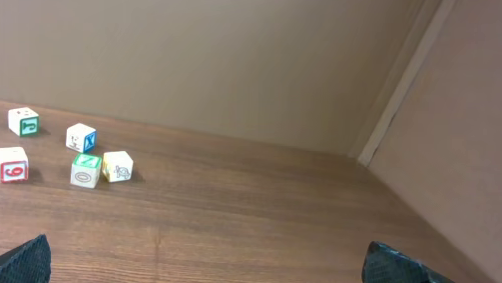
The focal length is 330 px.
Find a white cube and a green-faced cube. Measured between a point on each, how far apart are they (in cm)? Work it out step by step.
White cube: pixel (118, 162), depth: about 42.7 cm
Green-faced cube: pixel (87, 163), depth: about 40.3 cm
Difference across the image: about 3.2 cm
Depth difference = 42.7 - 40.3 = 2.4 cm
Straight-line distance = sqrt(difference across the image^2 + depth difference^2) = sqrt(3.2^2 + 2.4^2) = 4.0 cm
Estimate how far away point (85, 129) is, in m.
0.48
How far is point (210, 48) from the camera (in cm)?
59.1
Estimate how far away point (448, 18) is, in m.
0.61
